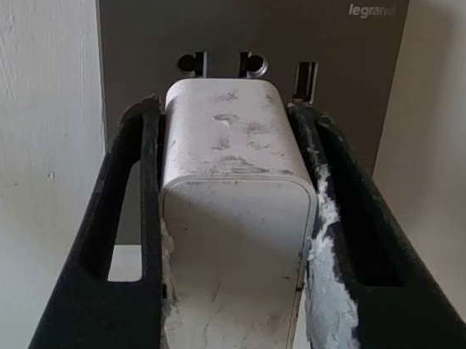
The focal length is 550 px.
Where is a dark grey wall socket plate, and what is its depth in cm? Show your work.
Location: (302, 36)
Endpoints: (99, 47), (392, 79)
Apparent size = √((392 - 99)² + (79 - 47)²) = 295 px
Actual size ≈ 8.5 cm
Distance = focal length · actual size / apparent size = 550 · 8.5 / 295 = 15.8 cm
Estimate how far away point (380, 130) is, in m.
0.167
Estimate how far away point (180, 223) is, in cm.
9.3
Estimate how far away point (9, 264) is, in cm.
19.8
